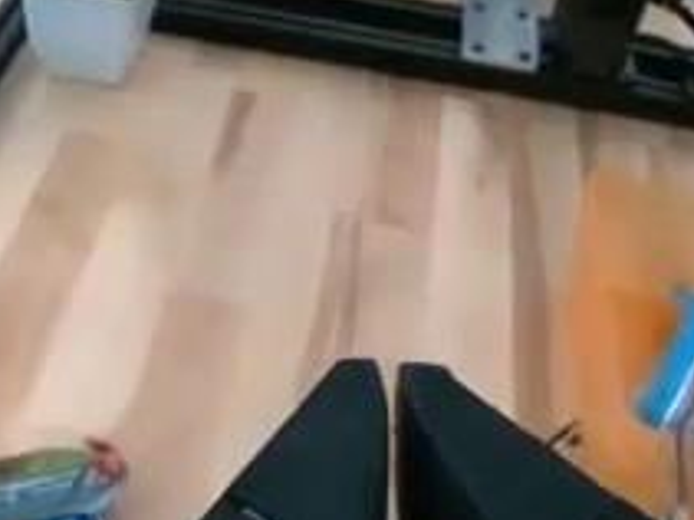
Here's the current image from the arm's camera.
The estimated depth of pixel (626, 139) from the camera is 68.9 cm.
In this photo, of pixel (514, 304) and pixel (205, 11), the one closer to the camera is pixel (514, 304).
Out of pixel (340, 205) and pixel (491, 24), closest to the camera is pixel (340, 205).
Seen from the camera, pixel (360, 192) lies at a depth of 61.0 cm.
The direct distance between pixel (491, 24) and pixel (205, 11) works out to 19.3 cm.
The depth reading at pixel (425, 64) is 69.8 cm.
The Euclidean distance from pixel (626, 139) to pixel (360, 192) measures 19.2 cm.
